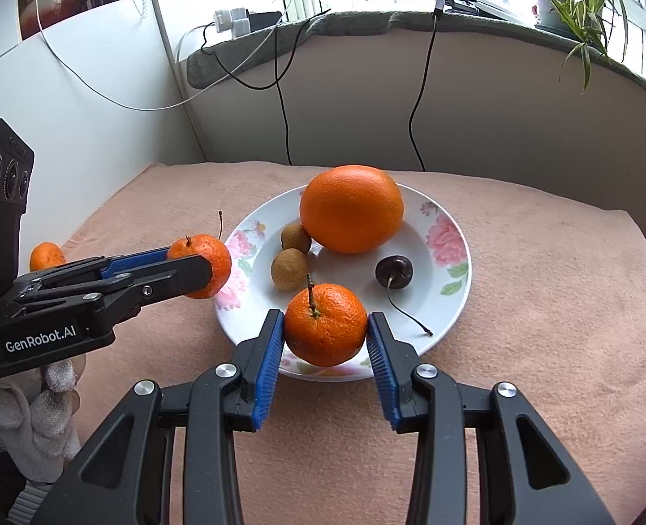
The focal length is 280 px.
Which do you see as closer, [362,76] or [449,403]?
[449,403]

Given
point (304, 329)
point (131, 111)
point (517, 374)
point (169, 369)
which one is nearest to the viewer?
point (304, 329)

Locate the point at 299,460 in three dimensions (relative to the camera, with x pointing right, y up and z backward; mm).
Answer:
(-13, -108, -122)

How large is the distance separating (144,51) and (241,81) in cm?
24.9

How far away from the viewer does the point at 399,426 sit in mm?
65

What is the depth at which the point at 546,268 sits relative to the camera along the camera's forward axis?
0.174 meters

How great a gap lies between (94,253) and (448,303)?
1.416ft

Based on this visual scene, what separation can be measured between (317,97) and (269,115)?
0.352 ft

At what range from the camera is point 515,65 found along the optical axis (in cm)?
23.5

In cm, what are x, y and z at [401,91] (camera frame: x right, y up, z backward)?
(11.4, 24.7, -33.5)

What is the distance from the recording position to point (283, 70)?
37.2cm

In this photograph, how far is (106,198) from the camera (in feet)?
1.284

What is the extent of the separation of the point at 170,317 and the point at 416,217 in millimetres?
220

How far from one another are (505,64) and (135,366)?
0.541 m

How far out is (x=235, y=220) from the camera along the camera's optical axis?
282 millimetres

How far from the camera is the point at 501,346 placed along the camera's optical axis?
0.477ft

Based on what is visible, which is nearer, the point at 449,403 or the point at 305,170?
the point at 449,403

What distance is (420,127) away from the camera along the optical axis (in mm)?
364

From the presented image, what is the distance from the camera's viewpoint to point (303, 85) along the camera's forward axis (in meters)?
0.380

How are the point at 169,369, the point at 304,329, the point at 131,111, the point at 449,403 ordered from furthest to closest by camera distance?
the point at 131,111 → the point at 169,369 → the point at 304,329 → the point at 449,403

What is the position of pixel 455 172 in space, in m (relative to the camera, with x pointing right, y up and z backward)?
(0.214, 0.142, -0.390)

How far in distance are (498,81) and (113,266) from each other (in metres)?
0.470
